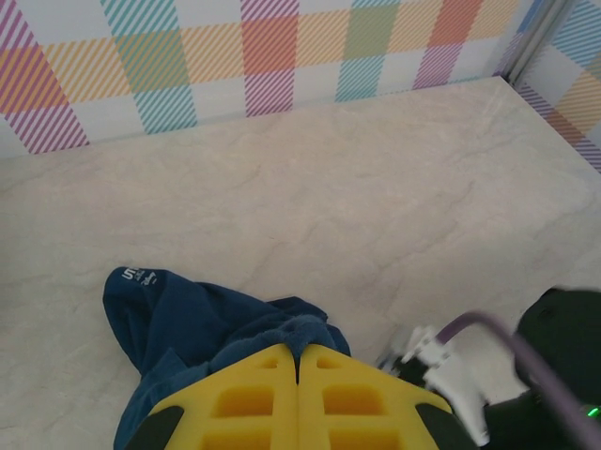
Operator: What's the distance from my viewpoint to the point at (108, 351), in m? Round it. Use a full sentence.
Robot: In camera coordinates, the point at (108, 351) has a depth of 0.42m.
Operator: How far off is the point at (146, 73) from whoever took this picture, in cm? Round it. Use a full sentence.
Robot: The estimated depth of the point at (146, 73) from the camera is 54cm.
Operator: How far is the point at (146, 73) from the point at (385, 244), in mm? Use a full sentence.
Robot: The point at (146, 73) and the point at (385, 244) sit about 427mm from each other.
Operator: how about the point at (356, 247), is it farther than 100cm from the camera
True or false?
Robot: False
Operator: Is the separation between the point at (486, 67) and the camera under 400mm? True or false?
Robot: False
